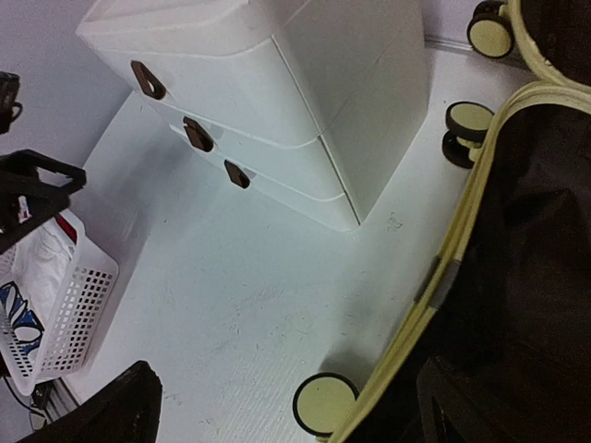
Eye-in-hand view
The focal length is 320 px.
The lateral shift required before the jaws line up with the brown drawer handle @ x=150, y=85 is one hundred four millimetres to the left.
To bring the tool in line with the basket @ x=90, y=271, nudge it left.
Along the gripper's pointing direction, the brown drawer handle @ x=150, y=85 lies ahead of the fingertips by one hundred seventy-two millimetres.
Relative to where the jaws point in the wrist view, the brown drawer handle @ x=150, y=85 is eighty-eight millimetres up.
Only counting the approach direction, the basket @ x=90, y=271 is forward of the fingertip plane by two hundred thirty-six millimetres.
